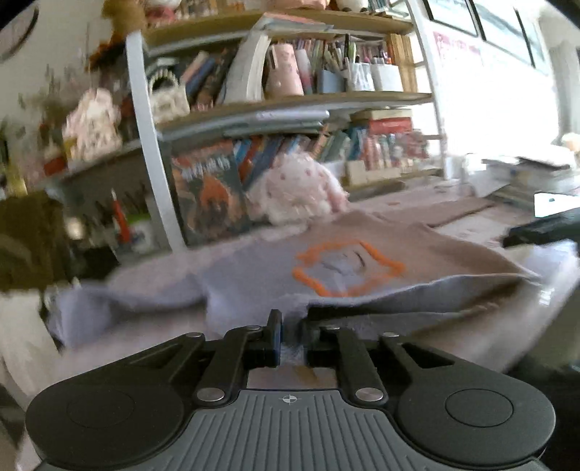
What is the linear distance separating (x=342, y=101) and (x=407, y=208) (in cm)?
41.6

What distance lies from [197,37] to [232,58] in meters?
0.154

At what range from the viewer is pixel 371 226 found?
51.8 cm

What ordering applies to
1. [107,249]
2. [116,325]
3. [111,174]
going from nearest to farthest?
[116,325] → [107,249] → [111,174]

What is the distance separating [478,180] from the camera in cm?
60.7

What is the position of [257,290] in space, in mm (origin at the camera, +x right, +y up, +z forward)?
(-47, -57, 375)

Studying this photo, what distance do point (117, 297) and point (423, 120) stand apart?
111.3 cm

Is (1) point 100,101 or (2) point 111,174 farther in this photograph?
(2) point 111,174

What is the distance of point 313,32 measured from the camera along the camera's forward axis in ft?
2.039

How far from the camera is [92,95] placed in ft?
1.535

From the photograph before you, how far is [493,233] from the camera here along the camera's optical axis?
406mm

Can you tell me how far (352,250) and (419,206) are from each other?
32.4 centimetres

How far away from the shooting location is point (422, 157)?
876 millimetres

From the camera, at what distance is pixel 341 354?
0.270ft

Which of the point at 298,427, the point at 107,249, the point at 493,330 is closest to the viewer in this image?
the point at 298,427

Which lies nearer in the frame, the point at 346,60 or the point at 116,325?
the point at 116,325

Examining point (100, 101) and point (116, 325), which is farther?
point (100, 101)

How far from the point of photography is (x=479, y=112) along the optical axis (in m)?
1.198

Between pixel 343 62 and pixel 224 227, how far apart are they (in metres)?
0.598

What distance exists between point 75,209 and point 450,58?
197.8cm

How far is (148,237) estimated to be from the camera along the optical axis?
27.26 inches

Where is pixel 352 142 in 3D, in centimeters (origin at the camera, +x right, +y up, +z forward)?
(20.1, 35.4, 82.7)

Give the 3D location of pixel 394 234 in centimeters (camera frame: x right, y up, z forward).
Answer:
(18.8, 2.7, 46.6)
